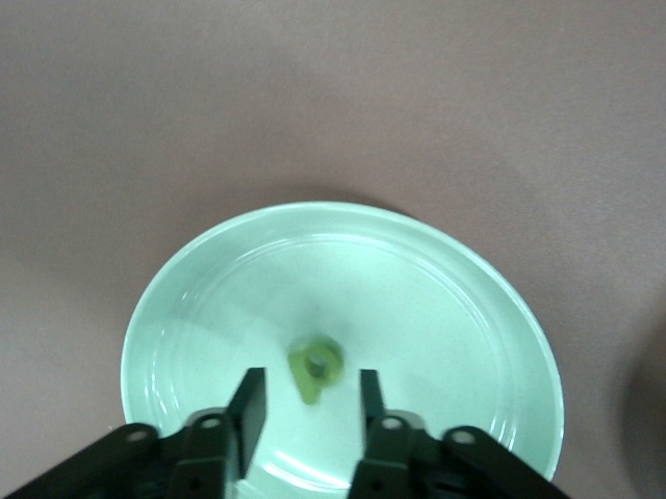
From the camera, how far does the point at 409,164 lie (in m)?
0.170

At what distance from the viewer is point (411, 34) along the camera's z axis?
15.7 centimetres

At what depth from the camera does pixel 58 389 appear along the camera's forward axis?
228 mm

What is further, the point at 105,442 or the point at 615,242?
the point at 615,242

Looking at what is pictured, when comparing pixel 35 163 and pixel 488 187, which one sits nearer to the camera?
pixel 488 187

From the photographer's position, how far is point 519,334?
0.529 feet

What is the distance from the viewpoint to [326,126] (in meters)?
0.171

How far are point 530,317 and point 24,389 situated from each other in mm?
272

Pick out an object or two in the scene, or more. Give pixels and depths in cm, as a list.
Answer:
- green letter (315, 368): 19.1 cm

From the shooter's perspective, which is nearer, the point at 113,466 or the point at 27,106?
the point at 113,466

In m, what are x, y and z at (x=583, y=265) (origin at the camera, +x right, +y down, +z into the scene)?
(0.105, 0.005, 0.171)

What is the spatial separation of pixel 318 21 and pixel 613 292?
168 mm

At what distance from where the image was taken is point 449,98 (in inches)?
6.35

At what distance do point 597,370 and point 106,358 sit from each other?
0.246 meters

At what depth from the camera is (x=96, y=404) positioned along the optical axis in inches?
8.96

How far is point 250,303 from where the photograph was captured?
18.9cm

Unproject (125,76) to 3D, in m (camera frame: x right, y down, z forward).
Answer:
(-0.093, -0.079, 0.177)

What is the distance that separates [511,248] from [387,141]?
0.070 m
